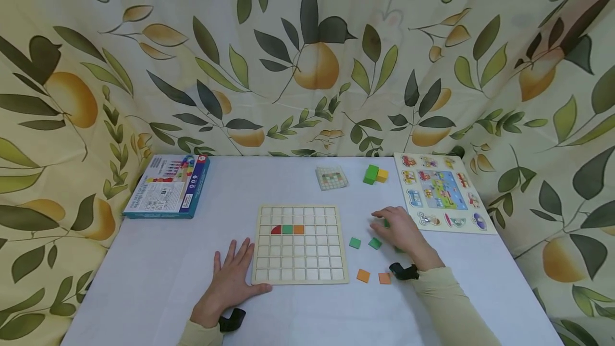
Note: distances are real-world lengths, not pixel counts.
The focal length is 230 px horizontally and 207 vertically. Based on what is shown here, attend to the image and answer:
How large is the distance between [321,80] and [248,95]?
6.88 inches

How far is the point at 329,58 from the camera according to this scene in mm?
470

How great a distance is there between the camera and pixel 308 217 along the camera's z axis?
626mm

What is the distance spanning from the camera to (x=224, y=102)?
1.874 feet

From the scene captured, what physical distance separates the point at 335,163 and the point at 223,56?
0.452m

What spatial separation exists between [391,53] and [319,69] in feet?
0.496

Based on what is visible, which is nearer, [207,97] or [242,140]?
[207,97]

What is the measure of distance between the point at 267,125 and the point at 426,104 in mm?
430

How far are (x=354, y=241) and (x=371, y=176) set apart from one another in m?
0.227

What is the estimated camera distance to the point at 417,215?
636mm

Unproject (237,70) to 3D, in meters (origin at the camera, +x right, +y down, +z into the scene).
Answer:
(-0.128, -0.242, 0.490)

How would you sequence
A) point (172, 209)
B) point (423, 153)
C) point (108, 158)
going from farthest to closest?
point (423, 153), point (172, 209), point (108, 158)

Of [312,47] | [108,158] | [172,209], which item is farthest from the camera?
[172,209]

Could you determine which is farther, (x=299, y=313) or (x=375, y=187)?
(x=375, y=187)

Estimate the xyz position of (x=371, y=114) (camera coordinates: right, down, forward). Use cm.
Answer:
(19.8, -17.5, 61.5)

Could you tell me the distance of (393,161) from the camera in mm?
765

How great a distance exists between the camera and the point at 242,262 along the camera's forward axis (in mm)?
521

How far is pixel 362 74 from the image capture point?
52.0cm

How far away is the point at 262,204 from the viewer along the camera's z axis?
25.33 inches

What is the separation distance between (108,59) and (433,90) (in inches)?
28.91

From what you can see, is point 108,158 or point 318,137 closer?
point 108,158

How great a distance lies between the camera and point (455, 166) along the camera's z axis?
2.451 feet

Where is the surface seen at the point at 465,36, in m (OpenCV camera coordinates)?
(0.339, -0.308, 0.466)
